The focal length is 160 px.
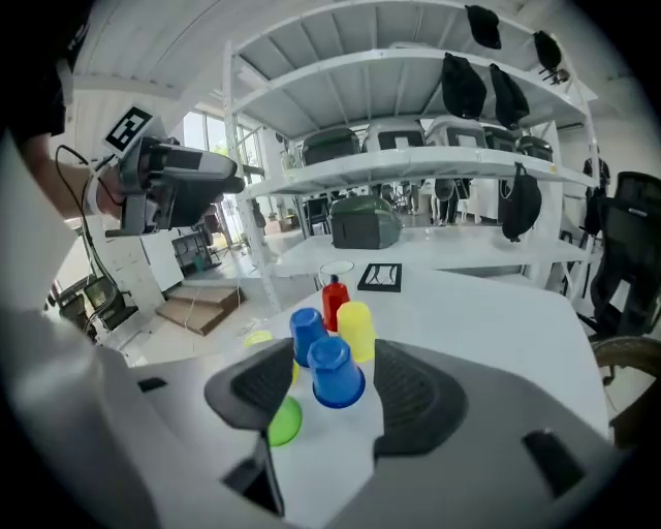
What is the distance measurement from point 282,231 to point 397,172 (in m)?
4.913

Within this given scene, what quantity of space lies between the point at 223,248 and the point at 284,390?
439.5 cm

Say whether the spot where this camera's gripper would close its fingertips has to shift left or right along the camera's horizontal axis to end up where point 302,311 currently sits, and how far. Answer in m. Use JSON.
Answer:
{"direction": "left", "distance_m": 0.045}

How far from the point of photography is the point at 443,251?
0.575m

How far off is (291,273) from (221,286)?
66.25 inches

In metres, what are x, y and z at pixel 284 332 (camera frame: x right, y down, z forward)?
(-0.106, 0.141, 0.302)

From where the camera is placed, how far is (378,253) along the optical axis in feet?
2.127

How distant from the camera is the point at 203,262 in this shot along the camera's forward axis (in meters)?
2.538

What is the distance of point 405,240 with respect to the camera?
0.784 meters

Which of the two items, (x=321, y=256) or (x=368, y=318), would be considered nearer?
(x=368, y=318)

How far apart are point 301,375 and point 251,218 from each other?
2.152 ft

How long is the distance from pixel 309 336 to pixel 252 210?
2.130 feet

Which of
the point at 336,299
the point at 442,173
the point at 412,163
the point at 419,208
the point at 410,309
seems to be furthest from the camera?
the point at 419,208

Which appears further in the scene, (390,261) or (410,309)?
(390,261)

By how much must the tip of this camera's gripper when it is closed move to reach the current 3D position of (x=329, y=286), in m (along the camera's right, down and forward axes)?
(-0.003, -0.010, 0.192)

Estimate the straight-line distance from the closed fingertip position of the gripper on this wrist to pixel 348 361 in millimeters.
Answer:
70

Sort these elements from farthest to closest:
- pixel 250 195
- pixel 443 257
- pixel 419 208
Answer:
pixel 419 208, pixel 250 195, pixel 443 257

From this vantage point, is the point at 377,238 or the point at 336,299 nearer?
the point at 336,299

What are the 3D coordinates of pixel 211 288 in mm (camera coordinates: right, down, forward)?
(-1654, 323, 1745)

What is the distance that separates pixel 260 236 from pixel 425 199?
4545mm

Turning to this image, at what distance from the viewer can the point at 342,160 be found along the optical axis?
18.26 inches

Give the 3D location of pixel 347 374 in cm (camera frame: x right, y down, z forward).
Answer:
(1.3, 12.1, 15.0)

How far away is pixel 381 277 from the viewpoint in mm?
440

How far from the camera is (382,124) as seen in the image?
58.4 centimetres

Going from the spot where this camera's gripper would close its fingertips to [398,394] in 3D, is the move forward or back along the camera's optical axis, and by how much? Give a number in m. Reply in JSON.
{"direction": "back", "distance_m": 0.031}

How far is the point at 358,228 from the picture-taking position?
2.261ft

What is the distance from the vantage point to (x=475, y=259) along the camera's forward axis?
0.482 metres
